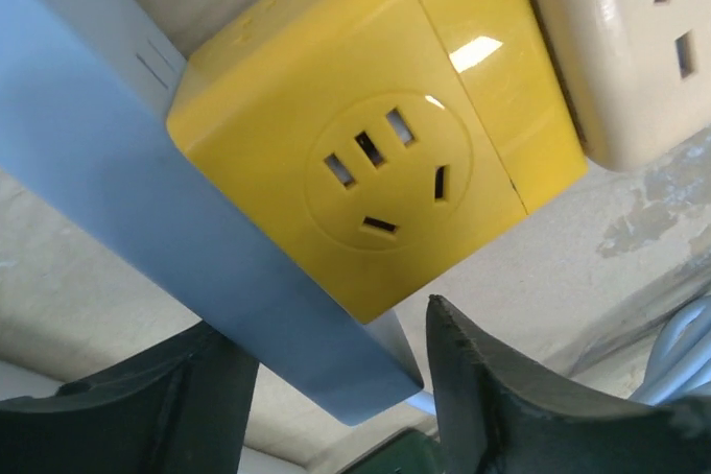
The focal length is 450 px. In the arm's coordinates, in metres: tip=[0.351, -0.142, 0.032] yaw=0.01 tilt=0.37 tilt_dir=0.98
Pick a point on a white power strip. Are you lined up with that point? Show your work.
White power strip: at (673, 43)
Where the gripper would land: (345, 300)
Error right in the picture ≈ 0.043 m
Error up in the picture ≈ 0.088 m
Picture right, in the arm's axes = (cos(yaw), sin(yaw)) = (cos(0.01), sin(0.01)) = (1.000, 0.010)
Picture up, in the arm's axes = (-sin(yaw), cos(yaw)) = (-0.010, 1.000)
Move = error right · picture right + error up · picture up = 0.043 · (1.000, 0.010) + 0.088 · (-0.010, 1.000) = (0.042, 0.088) m
New position = tip + move = (0.351, -0.142) + (0.042, 0.088) = (0.393, -0.054) m
Distance to move = √(0.042² + 0.088²) = 0.098 m
Lined up (within 0.02 m)? 0.098 ≥ 0.02, so no
